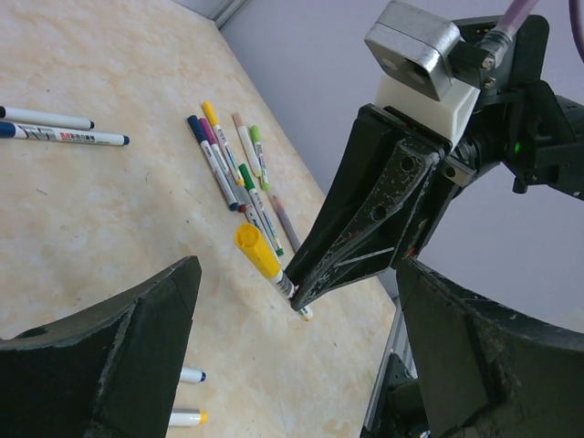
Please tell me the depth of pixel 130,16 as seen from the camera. 48.7 cm
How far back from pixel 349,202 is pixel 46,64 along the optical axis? 10.3 cm
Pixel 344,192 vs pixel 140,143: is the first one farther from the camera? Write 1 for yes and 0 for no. 0
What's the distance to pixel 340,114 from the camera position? 73.6 cm
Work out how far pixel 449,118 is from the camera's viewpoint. 19.2 cm
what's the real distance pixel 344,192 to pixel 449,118 7.2 cm
